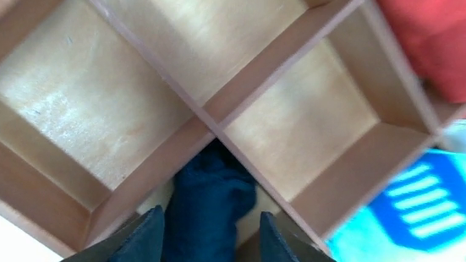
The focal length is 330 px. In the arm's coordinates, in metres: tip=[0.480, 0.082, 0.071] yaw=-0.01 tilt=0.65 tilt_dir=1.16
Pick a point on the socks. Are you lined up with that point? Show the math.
Socks: pixel (202, 242)
Spot straight below the gripper: (205, 207)
Offset right in the image ≈ -0.002 m
Offset up in the image ≈ -0.018 m
Image right, in the arm's axes = (cos(yaw), sin(yaw)) = (cos(-0.01), sin(-0.01)) = (1.000, -0.010)
Image up, in the arm's axes = (-sin(yaw), cos(yaw)) = (0.010, 1.000)
Move = offset right × image right + offset up × image up = -0.002 × (1.000, -0.010) + (-0.018) × (0.010, 1.000) = (-0.002, -0.018) m
New position = tip + move = (0.480, 0.082) + (-0.002, -0.018) = (0.478, 0.064) m
Distance to move = √((-0.002)² + (-0.018)²) = 0.018 m
Lined up (within 0.02 m)? 0.018 < 0.02, so yes
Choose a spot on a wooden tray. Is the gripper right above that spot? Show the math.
Wooden tray: pixel (287, 64)
Spot straight below the gripper: (205, 207)
Offset right in the image ≈ 0.033 m
Offset up in the image ≈ 0.066 m
Image right, in the arm's axes = (cos(yaw), sin(yaw)) = (cos(-0.01), sin(-0.01)) = (1.000, -0.010)
Image up, in the arm's axes = (-sin(yaw), cos(yaw)) = (0.010, 1.000)
Move = offset right × image right + offset up × image up = 0.033 × (1.000, -0.010) + 0.066 × (0.010, 1.000) = (0.034, 0.066) m
New position = tip + move = (0.480, 0.082) + (0.034, 0.066) = (0.514, 0.148) m
Distance to move = √(0.034² + 0.066²) = 0.074 m
Lined up (within 0.02 m)? 0.074 ≥ 0.02, so no
